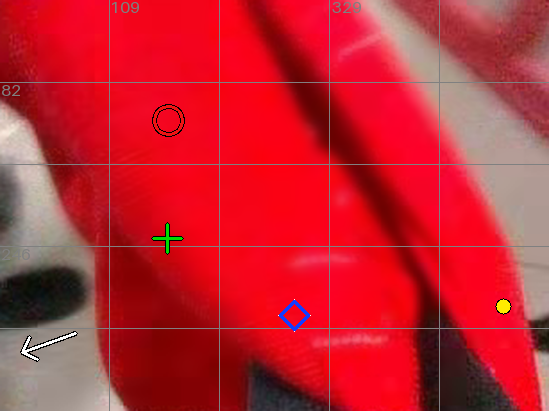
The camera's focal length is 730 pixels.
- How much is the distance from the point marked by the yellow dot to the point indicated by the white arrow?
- ~31.6 inches
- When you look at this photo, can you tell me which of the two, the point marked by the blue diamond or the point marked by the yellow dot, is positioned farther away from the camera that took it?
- the point marked by the yellow dot
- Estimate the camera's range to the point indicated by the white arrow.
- ~32.0 inches
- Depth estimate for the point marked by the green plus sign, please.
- ~2.9 inches
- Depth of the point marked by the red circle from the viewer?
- ~3.1 inches
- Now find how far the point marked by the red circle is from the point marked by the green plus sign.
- ~0.5 inches
